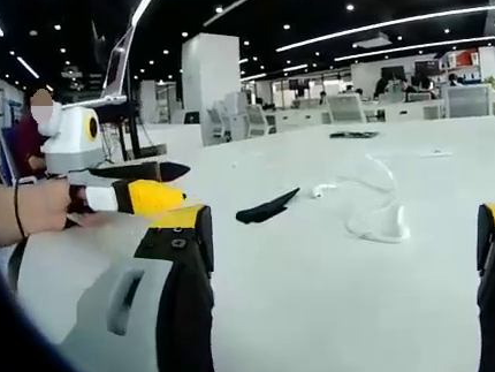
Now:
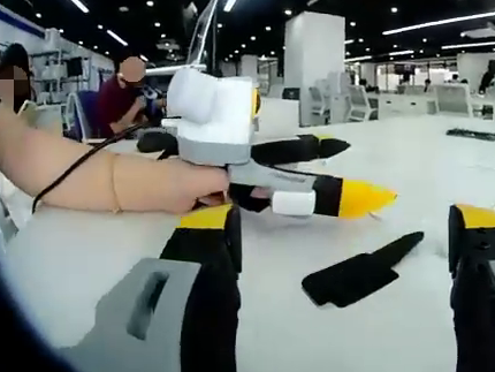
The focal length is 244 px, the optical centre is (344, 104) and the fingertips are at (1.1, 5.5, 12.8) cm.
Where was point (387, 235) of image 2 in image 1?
[280, 194]
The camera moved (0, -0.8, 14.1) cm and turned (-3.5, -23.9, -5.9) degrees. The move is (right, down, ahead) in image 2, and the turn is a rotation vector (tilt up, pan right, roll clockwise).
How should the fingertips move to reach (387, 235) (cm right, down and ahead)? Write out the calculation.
Same point in image 1: (280, 194)
Lens distortion: too large to triangulate
Depth by eye: about 17.4 cm
Right of the camera: about 3.5 cm
Down from the camera: about 10.5 cm
Offset = (right, down, depth) - fingertips = (3.5, 10.5, 17.4) - (1.1, 5.5, 12.8) = (2.4, 5.0, 4.6) cm
If I closed now, would that point be between the fingertips? no
